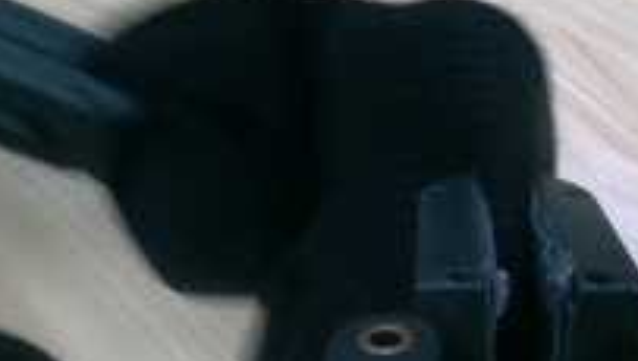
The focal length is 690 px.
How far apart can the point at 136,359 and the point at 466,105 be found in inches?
5.88

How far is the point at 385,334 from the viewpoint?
6.8 cm

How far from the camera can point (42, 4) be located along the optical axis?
0.317m

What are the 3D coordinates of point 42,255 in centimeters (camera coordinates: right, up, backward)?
(-8.8, -2.5, -23.7)

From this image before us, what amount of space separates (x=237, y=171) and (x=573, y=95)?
0.143 metres

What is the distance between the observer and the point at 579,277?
69mm

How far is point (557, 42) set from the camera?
0.827 ft

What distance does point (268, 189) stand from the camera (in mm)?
146

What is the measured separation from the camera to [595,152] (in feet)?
0.719

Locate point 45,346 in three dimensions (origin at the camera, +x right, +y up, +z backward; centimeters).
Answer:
(-8.0, -5.0, -21.7)

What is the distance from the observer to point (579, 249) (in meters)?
0.074

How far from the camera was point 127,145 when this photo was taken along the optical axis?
14.3 centimetres

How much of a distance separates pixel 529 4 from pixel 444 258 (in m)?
0.220

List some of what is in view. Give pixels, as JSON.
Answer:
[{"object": "ribbed fabric", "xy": [366, 123]}]

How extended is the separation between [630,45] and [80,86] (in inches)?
7.64
